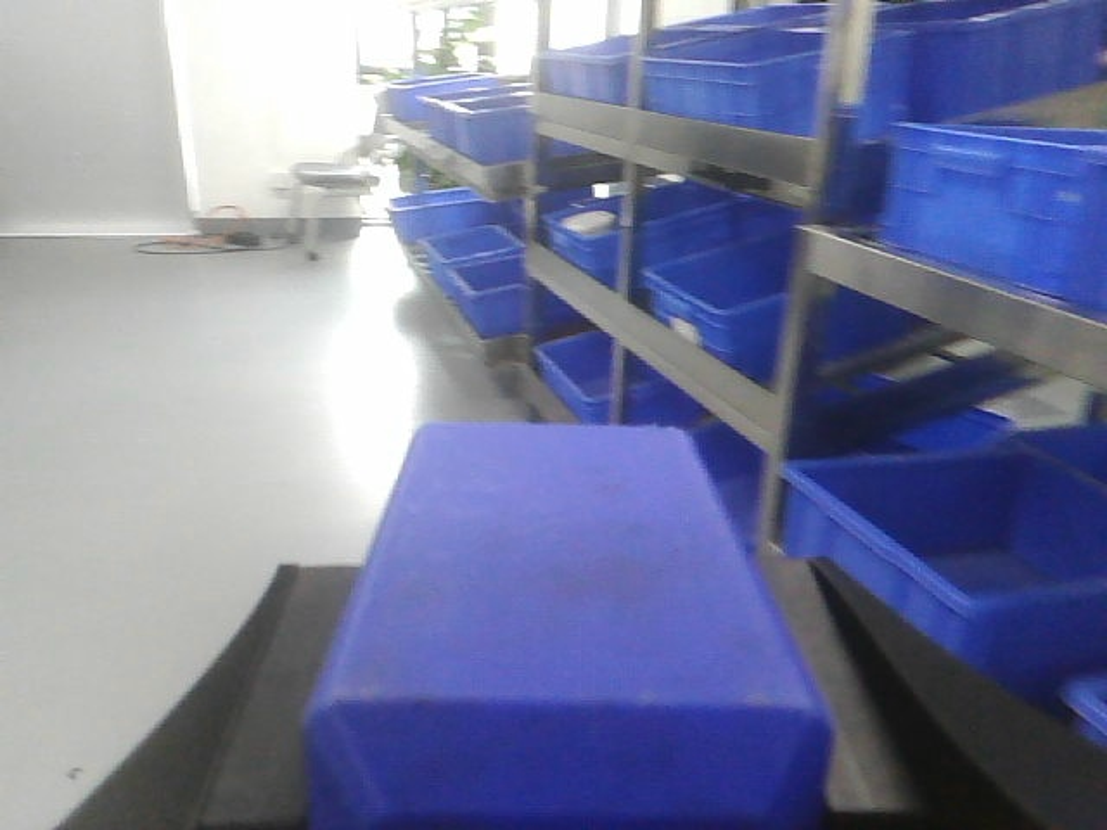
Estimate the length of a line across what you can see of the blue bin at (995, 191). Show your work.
Actual span ≈ 16.6 cm
Endpoints: (993, 277), (998, 127)
Apparent span = √((998 − 993)² + (277 − 127)²) = 150 px
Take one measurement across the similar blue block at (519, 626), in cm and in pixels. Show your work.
Actual span ≈ 4.1 cm
Endpoints: (339, 626), (784, 626)
Apparent span = 784 − 339 = 445 px
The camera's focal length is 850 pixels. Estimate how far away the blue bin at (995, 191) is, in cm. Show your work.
Distance from the camera = focal length × actual span ÷ apparent span = 850 × 16.6 ÷ 150 = 94.1 cm
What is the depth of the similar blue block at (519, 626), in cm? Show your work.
Distance from the camera = focal length × actual span ÷ apparent span = 850 × 4.1 ÷ 445 = 7.8 cm
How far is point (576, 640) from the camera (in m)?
0.078
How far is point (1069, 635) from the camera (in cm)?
96.5
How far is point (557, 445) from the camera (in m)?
0.113
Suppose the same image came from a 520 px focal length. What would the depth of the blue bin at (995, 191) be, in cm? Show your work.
Distance from the camera = focal length × actual span ÷ apparent span = 520 × 16.6 ÷ 150 = 57.5 cm
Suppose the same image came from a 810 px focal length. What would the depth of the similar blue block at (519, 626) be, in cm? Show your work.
Distance from the camera = focal length × actual span ÷ apparent span = 810 × 4.1 ÷ 445 = 7.5 cm
